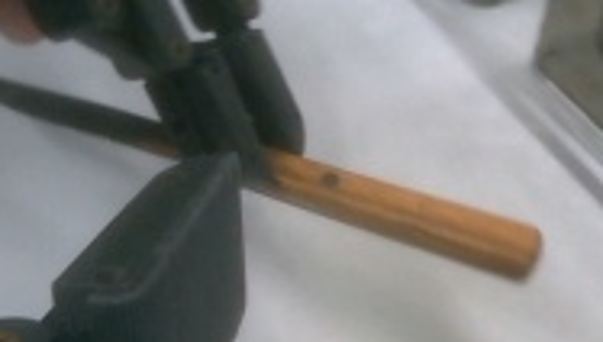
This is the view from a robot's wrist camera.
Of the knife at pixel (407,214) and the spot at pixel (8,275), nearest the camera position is the knife at pixel (407,214).
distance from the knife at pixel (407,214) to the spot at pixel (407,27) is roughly 14.0 cm
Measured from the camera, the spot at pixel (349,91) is 28.4 cm away.
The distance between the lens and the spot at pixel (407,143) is 26.6 cm.
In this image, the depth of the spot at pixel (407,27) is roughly 30.9 cm.
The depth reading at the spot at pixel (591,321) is 21.6 cm.
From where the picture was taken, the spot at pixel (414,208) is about 19.3 cm away.
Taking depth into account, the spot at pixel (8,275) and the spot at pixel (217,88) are 9.9 cm apart.
